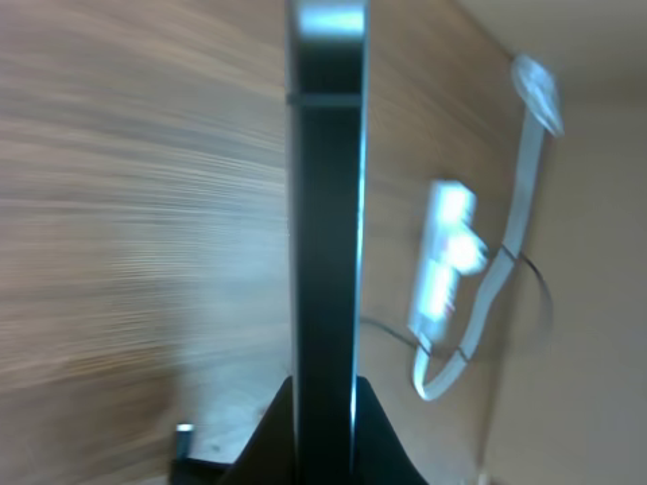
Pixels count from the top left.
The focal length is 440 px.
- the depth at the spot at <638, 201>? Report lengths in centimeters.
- 76.5 cm
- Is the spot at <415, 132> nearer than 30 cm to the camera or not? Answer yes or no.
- no
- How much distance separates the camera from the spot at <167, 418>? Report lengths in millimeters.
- 334 mm
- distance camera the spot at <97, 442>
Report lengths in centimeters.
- 29.7 cm
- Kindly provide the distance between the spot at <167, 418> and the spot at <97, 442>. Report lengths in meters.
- 0.051 m
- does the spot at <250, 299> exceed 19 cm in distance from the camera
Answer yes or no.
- yes
